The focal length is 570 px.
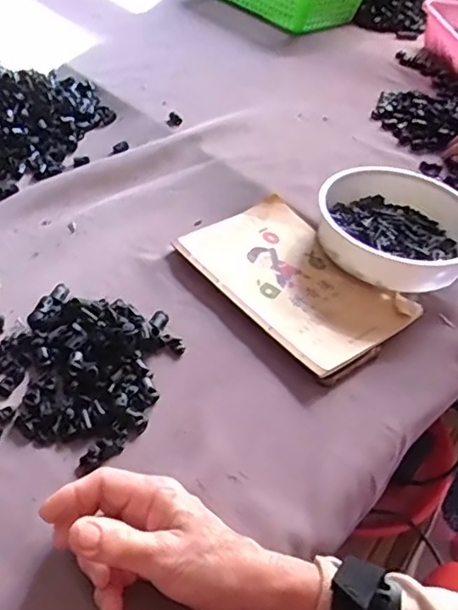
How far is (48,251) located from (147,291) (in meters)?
0.11

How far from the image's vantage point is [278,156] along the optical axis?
2.362 ft

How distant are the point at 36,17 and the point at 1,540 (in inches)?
34.17

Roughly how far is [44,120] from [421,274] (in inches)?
18.94

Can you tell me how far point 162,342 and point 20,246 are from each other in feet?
0.63

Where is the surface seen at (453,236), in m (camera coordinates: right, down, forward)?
(0.240, -0.074, 0.630)

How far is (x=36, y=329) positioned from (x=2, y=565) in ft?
0.64

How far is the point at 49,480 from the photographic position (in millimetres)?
397

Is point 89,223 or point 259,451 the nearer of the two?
point 259,451

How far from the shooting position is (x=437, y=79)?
0.98 m

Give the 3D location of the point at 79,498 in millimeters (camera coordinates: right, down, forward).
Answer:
(-89, 115, 341)

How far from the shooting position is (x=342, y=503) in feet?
1.41

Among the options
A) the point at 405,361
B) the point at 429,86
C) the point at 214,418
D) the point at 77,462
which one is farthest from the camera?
the point at 429,86

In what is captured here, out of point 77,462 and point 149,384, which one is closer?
point 77,462

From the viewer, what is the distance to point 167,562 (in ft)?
1.02

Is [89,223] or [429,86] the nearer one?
[89,223]

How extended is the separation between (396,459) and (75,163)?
0.48 meters

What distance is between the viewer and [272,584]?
323 mm

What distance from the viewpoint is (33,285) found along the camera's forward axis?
53.0 centimetres

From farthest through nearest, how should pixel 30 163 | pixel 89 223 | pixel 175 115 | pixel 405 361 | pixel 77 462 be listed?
pixel 175 115
pixel 30 163
pixel 89 223
pixel 405 361
pixel 77 462

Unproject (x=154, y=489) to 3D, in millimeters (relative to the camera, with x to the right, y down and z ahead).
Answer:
(-44, 108, 338)

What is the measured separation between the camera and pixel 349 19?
112.2cm

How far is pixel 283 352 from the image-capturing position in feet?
1.65
